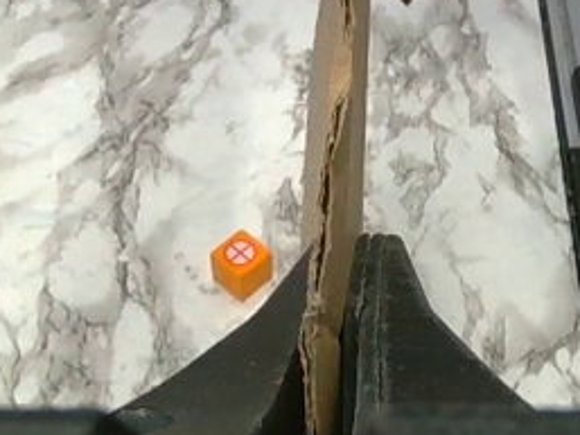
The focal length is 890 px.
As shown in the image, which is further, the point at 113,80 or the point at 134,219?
the point at 113,80

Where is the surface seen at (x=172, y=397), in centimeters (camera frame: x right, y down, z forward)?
(-1.0, 1.6, 8.4)

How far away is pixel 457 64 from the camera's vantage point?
29.00 inches

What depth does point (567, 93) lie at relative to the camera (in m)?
0.708

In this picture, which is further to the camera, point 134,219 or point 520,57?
point 520,57

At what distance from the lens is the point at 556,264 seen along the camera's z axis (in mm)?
609

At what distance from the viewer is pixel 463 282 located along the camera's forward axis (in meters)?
0.600

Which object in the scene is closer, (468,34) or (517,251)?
(517,251)

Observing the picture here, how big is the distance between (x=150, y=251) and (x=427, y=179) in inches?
8.15

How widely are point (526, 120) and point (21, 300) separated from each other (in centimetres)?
39.7

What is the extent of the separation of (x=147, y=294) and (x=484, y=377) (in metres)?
0.524

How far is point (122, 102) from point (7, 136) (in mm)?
88

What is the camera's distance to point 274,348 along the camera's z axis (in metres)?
0.096

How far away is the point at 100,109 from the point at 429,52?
10.81 inches

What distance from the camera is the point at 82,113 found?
0.698 metres

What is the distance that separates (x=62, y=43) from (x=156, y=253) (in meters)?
0.235

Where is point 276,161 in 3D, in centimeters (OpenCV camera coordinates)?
(-0.9, -4.3, 66.8)

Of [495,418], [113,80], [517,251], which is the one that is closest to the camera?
[495,418]

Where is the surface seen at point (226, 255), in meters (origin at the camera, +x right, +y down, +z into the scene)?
(-0.039, 0.024, 0.579)

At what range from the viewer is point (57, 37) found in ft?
2.478

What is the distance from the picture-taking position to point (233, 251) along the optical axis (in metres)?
0.581

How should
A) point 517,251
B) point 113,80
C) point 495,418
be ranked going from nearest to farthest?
point 495,418 → point 517,251 → point 113,80

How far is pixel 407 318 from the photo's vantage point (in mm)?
104
